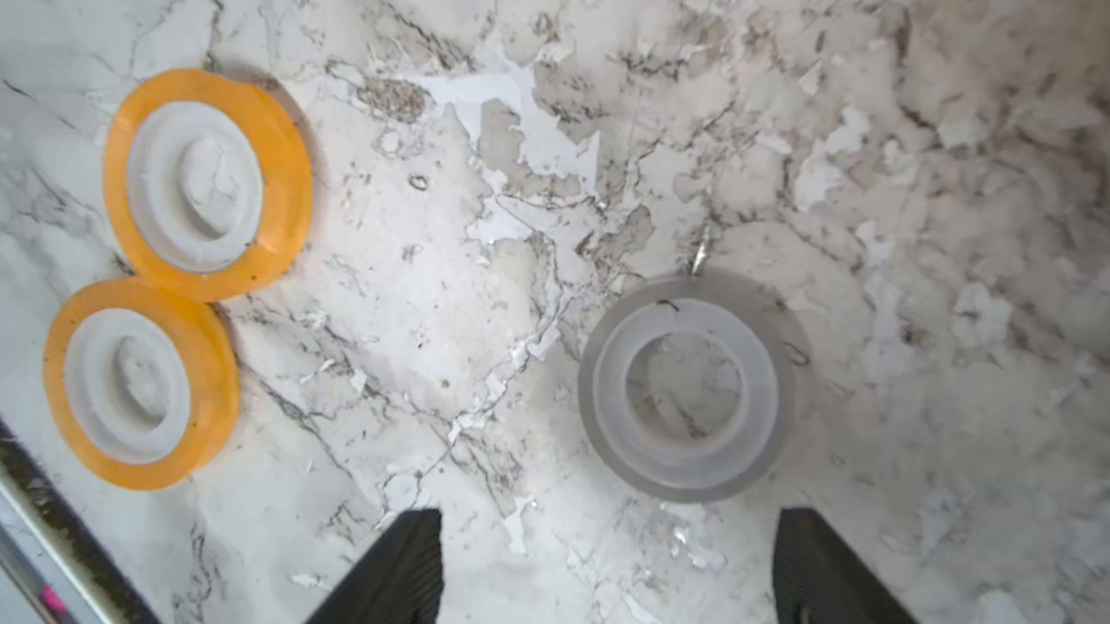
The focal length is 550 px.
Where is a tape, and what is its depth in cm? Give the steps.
Position in the image: (206, 180)
Edge pixels: (103, 186), (311, 186)
Apparent size = 311 - 103 = 208 px
True size ≈ 5.5 cm
Distance from the camera = focal length × true size / apparent size = 550 × 5.5 / 208 = 14.5 cm
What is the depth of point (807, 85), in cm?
11.5
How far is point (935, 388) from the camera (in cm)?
11.7
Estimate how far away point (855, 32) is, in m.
0.113
